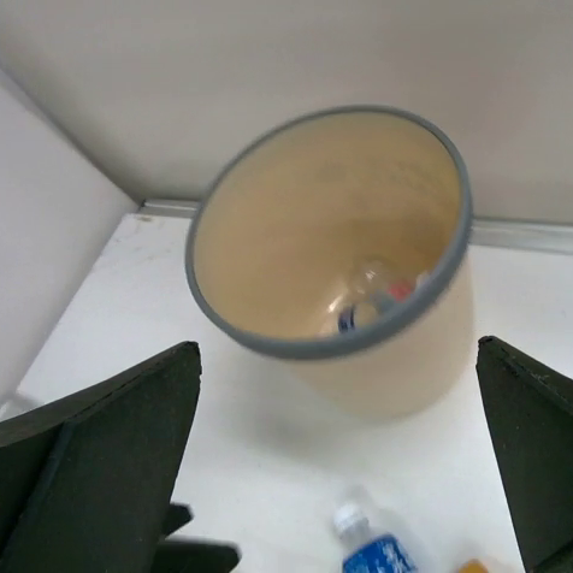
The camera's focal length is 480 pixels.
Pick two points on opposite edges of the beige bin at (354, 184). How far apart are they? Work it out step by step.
True size ≈ 22.5 cm
Edge pixels: (185, 264), (465, 260)
Apparent size = √((465 − 185)² + (264 − 260)²) = 280 px
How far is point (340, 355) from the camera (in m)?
0.33
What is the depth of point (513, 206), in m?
0.60
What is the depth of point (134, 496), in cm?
10.4
